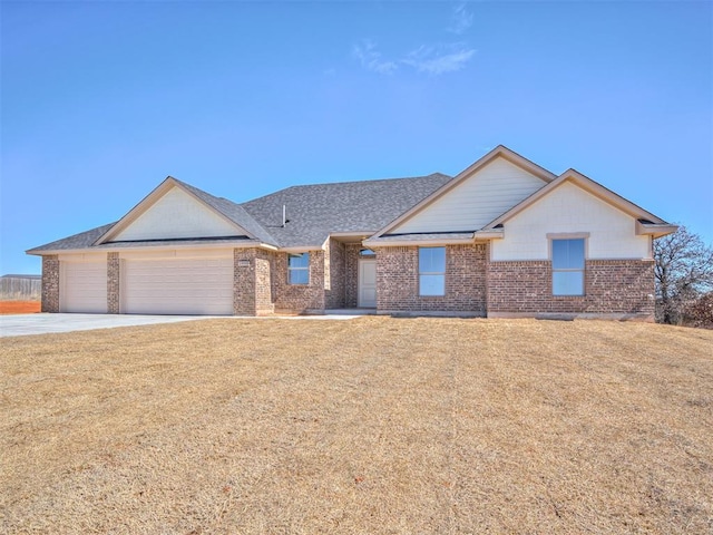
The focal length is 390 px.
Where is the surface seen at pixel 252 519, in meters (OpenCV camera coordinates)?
(-0.69, 1.66, 2.60)

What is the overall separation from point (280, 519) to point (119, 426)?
98.9 inches

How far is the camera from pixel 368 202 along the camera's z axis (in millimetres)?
20125

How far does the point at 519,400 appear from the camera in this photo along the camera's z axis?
4.96 m

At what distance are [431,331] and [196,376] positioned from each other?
6.27 m

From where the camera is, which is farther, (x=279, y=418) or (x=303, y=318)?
(x=303, y=318)

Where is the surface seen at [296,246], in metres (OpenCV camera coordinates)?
(-2.59, -0.90, 17.14)

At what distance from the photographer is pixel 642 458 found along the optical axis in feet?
11.5

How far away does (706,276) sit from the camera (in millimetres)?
17844

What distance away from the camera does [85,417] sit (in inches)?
174

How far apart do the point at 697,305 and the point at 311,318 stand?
53.9ft

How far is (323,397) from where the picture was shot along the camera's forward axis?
16.7ft

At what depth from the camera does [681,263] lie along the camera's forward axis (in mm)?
18766

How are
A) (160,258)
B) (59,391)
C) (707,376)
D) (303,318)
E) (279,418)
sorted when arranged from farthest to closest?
(160,258) > (303,318) > (707,376) > (59,391) > (279,418)

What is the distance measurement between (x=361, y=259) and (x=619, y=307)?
1044 centimetres

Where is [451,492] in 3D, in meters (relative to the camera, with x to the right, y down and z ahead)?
(0.71, 1.66, 2.92)

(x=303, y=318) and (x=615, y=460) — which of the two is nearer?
(x=615, y=460)

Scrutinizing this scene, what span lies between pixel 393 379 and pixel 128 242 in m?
16.6

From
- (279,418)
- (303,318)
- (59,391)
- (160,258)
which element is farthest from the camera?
(160,258)

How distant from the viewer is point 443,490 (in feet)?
9.64

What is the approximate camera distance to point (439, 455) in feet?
11.5

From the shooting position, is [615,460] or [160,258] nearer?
[615,460]

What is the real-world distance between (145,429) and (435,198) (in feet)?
43.1
